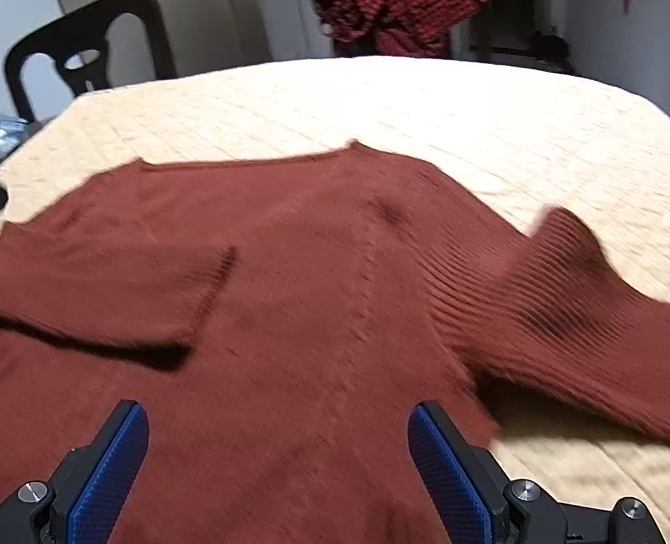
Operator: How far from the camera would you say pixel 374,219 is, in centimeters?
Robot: 24.0 cm.
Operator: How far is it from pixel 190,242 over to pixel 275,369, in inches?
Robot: 4.6 in.
